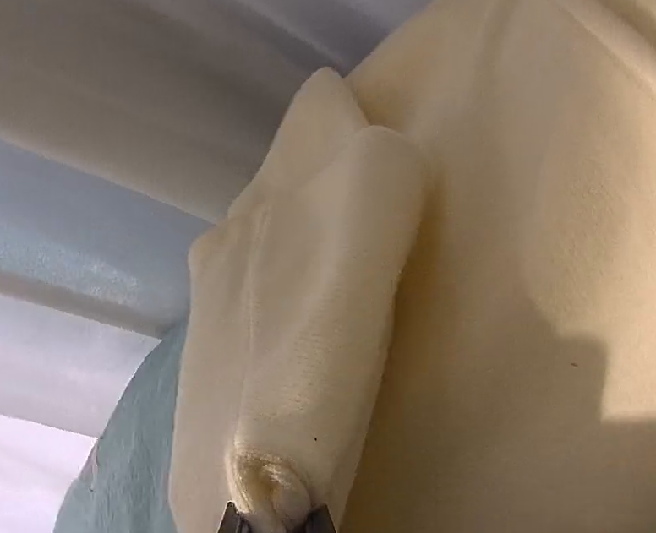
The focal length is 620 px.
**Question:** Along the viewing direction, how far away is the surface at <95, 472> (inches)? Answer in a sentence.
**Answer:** The distance from the camera to the surface at <95, 472> is 24.9 inches.

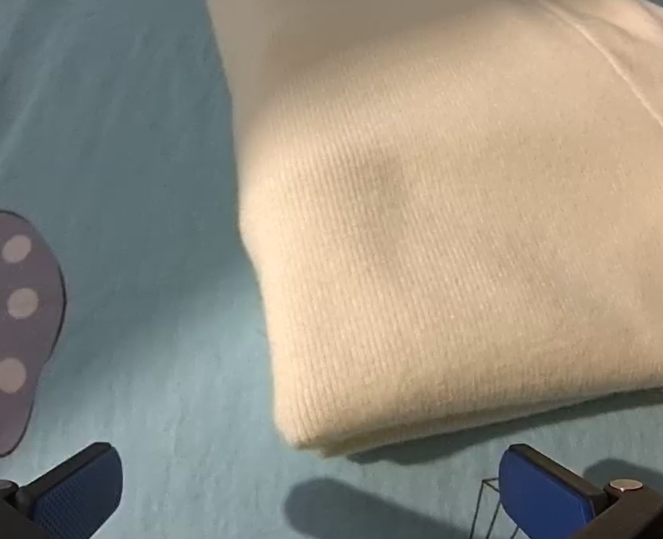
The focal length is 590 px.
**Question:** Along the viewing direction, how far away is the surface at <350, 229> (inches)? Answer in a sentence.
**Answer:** The distance from the camera to the surface at <350, 229> is 7.2 inches.

